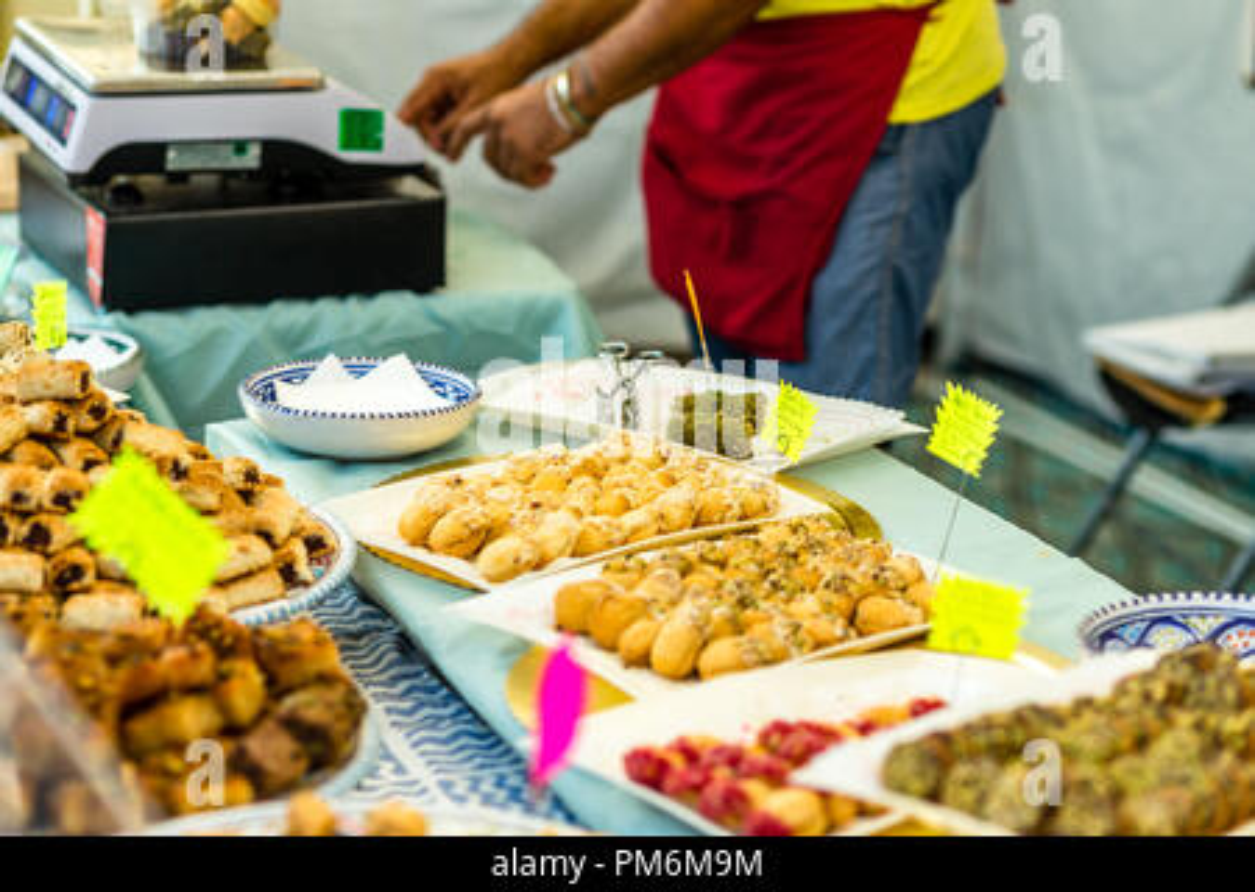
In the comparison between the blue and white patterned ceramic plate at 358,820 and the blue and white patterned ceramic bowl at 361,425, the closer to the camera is the blue and white patterned ceramic plate.
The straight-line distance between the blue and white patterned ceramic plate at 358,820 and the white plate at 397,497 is 1.8 ft.
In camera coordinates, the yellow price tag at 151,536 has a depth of 4.5 ft.
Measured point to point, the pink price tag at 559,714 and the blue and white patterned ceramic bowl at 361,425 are 2.4 ft apart.
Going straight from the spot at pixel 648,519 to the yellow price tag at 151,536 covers 1.6 ft.
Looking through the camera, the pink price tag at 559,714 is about 4.2 ft away.
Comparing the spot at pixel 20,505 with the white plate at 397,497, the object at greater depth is the white plate at 397,497.
